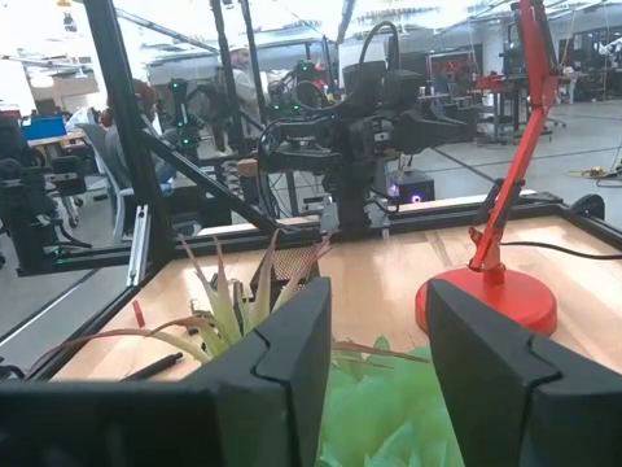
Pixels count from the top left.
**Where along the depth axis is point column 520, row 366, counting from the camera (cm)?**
roughly 6.2 centimeters

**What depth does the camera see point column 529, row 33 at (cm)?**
roughly 44.3 centimeters

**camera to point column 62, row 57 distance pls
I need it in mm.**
roughly 4710 millimeters

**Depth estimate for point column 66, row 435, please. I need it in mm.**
roughly 37 millimeters

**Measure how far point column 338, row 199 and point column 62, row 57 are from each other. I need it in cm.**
roughly 513.9 centimeters

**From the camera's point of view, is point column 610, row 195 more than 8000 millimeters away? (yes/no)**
no

